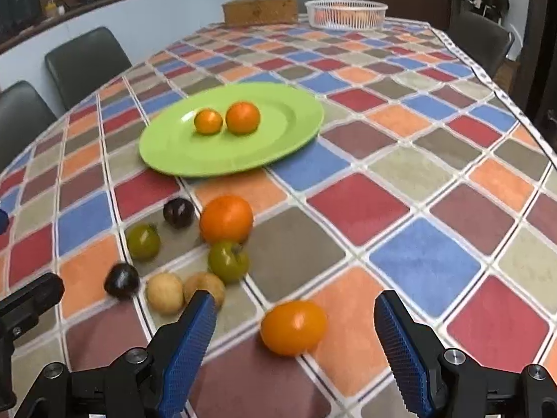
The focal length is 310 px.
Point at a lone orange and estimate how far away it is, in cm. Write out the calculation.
Location: (293, 327)
Edges: (259, 328), (328, 328)
Span in pixels = 328 - 259 = 69 px
Real span: about 3.7 cm
Distance from the camera = focal length * real span / span in pixels = 310 * 3.7 / 69 = 16.6 cm
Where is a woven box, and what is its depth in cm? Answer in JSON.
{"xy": [259, 9], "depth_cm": 86.2}
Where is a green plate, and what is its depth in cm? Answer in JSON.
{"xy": [281, 148], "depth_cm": 28.7}
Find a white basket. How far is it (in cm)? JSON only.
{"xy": [346, 14], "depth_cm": 72.8}
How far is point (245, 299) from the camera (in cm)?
19.5
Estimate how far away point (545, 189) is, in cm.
25.4
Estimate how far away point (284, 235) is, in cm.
23.3
